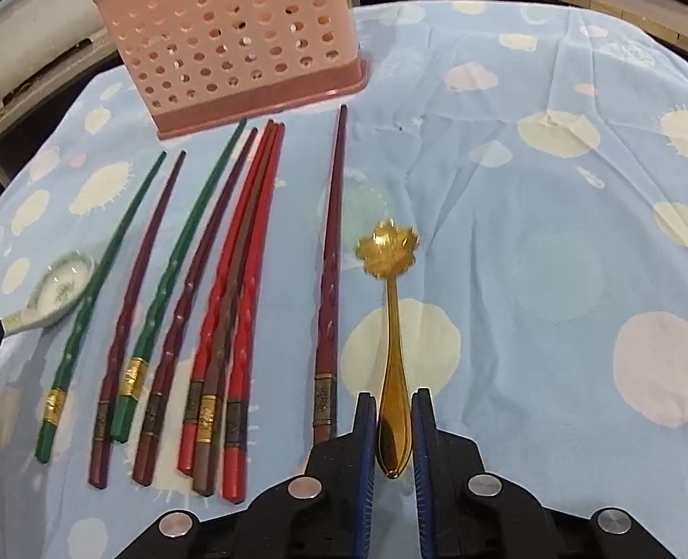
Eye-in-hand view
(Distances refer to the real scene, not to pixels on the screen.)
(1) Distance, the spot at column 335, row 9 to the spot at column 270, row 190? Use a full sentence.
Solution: The actual distance between the spot at column 335, row 9 and the spot at column 270, row 190 is close to 13.8 centimetres.
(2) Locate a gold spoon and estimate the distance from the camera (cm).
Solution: column 391, row 316, 16.7 centimetres
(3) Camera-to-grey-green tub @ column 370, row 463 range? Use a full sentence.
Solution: I can't find the grey-green tub in this picture.
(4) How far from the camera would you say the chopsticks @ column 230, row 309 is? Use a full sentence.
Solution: The depth of the chopsticks @ column 230, row 309 is 18.6 centimetres.
